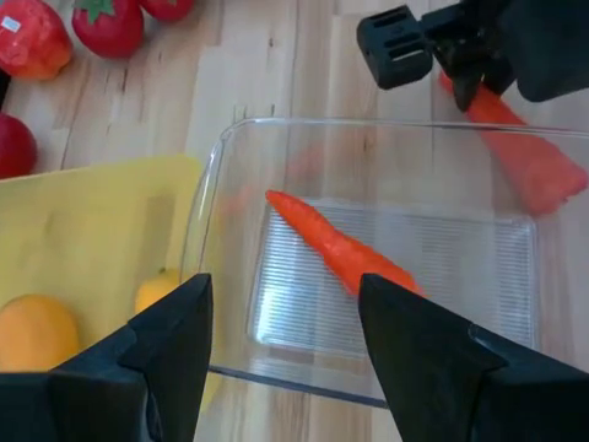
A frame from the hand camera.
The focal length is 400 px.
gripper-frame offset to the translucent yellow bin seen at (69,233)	Left: 18.1 cm; down: 8.0 cm; forward: 25.2 cm.
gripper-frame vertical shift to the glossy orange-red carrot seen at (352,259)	Down: 6.4 cm.
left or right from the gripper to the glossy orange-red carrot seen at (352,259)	Right.
